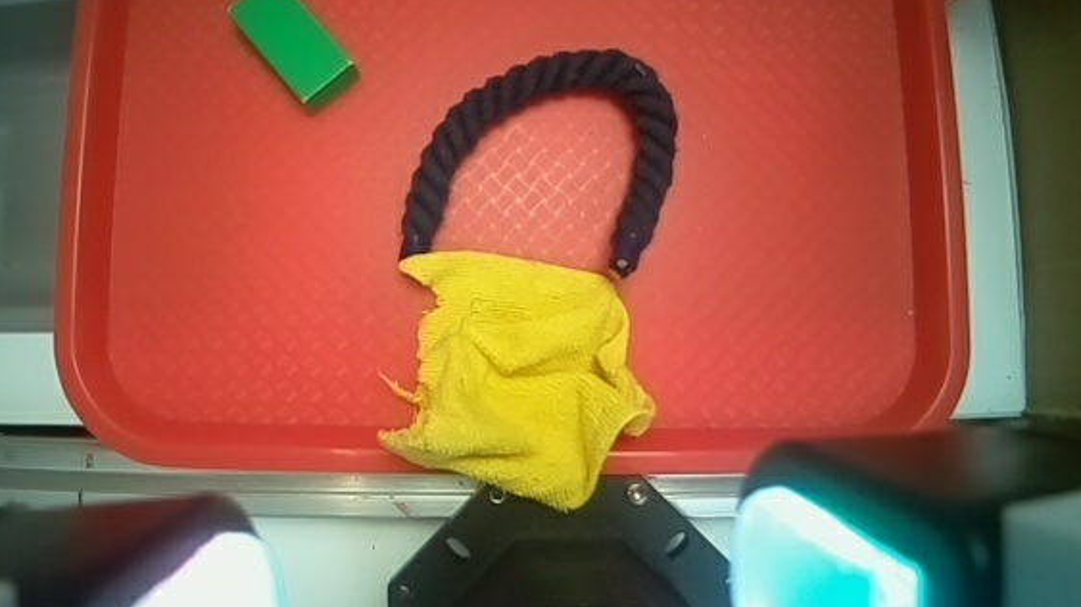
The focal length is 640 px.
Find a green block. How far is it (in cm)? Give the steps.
Pixel: (292, 39)
Edge pixels: (266, 64), (317, 21)
Span in pixels = √((317 − 266)² + (64 − 21)²) = 67 px
Physical span ≈ 3.0 cm
Depth = focal length × physical span / span in pixels = 640 × 3.0 / 67 = 28.7 cm
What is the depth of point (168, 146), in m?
0.286
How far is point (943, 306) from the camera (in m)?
0.280
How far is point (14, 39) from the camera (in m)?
0.293
